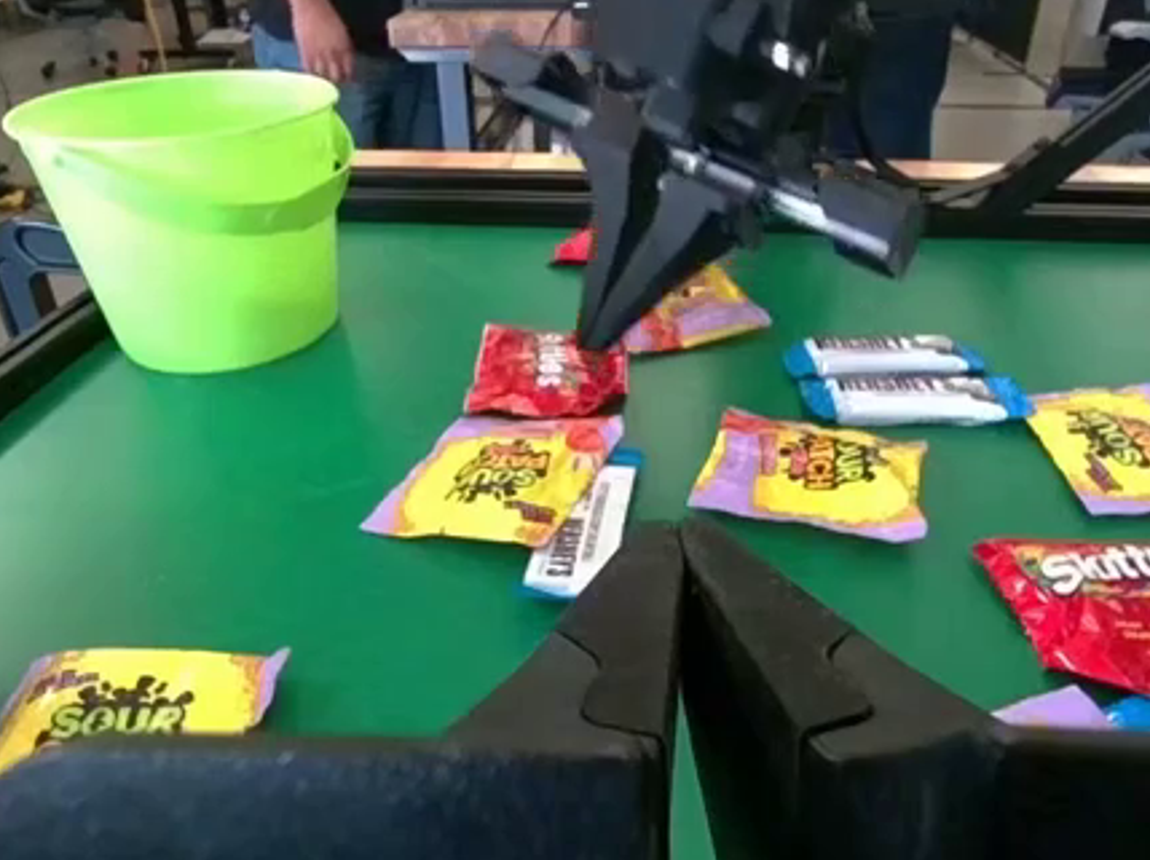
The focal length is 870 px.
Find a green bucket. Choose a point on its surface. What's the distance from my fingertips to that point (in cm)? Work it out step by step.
Where the fingertips would meet: pixel (684, 563), depth ≈ 11.0 cm
Green bucket: pixel (188, 162), depth ≈ 35.2 cm
Ahead = object depth - fingertip depth = 35.2 - 11.0 = 24.2 cm
Right of the fingertips ≈ -17.9 cm
Down from the fingertips ≈ -12.1 cm
Total distance = sqrt(ahead^2 + right^2 + down^2) = sqrt(24.2^2 + (-17.9)^2 + (-12.1)^2) = 32.4 cm
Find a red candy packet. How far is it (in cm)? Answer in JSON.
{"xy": [1143, 617], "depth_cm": 25.9}
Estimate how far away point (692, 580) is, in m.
0.088
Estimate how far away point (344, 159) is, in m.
0.422
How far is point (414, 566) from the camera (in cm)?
30.0
